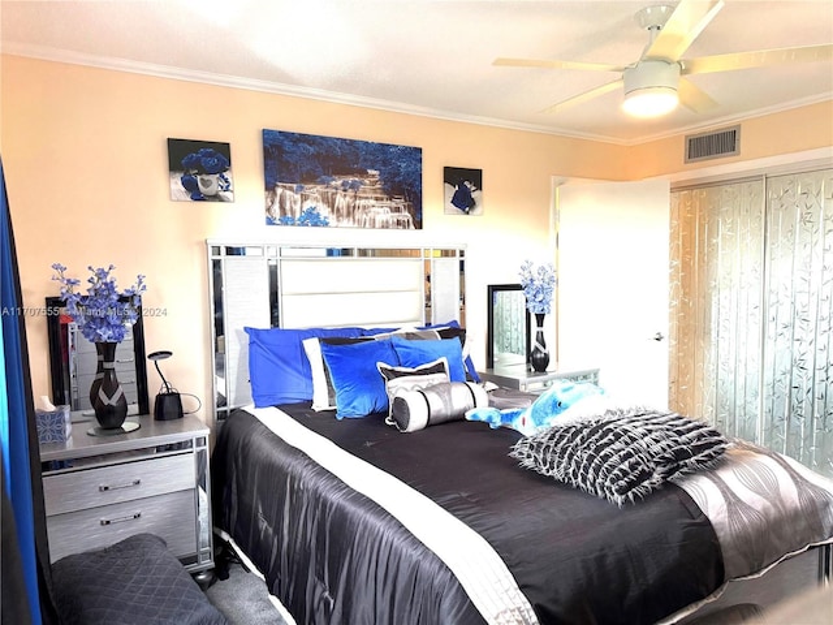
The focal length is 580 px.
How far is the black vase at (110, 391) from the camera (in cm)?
257.0
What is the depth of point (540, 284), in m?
3.949
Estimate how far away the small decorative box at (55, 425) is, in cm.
242.4
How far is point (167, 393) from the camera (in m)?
2.774
